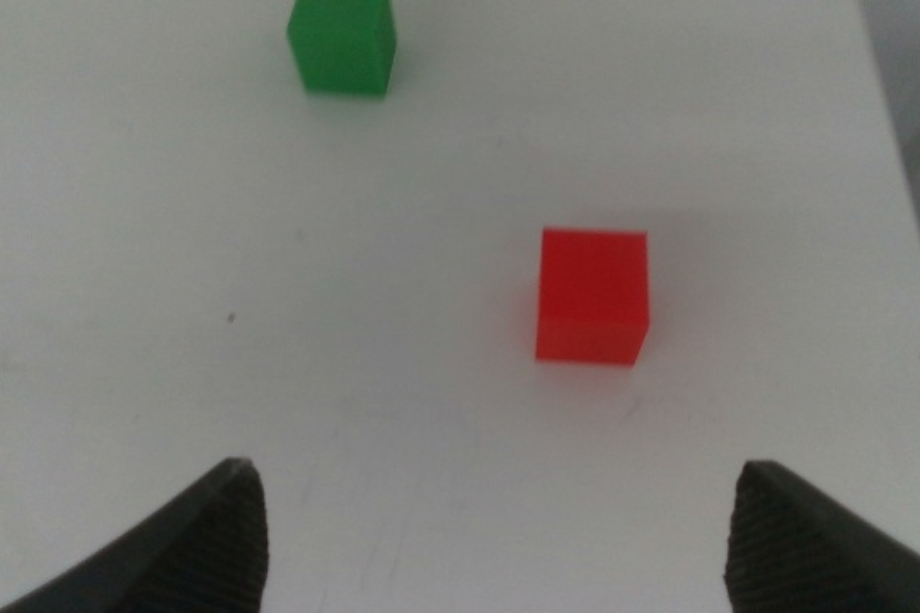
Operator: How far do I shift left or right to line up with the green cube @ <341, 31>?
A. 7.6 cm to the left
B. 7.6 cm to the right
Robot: A. 7.6 cm to the left
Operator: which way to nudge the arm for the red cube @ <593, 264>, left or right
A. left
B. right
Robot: B. right
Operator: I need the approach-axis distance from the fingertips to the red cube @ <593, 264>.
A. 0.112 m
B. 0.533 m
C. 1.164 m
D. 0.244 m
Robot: D. 0.244 m
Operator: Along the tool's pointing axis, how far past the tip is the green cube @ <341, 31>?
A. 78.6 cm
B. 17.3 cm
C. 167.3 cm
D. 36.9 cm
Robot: D. 36.9 cm
